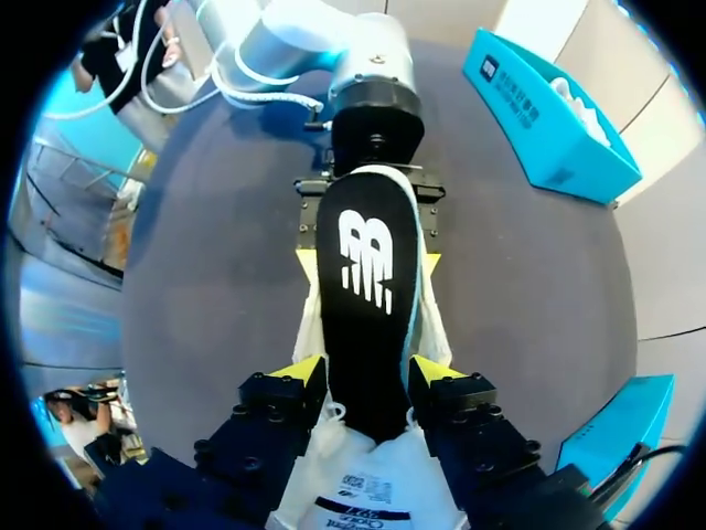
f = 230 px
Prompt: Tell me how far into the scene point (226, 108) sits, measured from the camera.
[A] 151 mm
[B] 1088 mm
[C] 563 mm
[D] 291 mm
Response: [D] 291 mm

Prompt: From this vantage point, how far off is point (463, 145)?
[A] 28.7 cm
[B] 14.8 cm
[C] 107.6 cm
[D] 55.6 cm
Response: [A] 28.7 cm

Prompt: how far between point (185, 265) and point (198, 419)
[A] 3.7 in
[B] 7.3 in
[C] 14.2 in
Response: [B] 7.3 in

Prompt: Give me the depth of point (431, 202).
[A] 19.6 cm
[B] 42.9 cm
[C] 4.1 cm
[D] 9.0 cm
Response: [A] 19.6 cm

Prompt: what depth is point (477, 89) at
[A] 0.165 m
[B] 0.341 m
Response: [B] 0.341 m

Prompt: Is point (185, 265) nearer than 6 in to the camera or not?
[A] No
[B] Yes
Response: [A] No

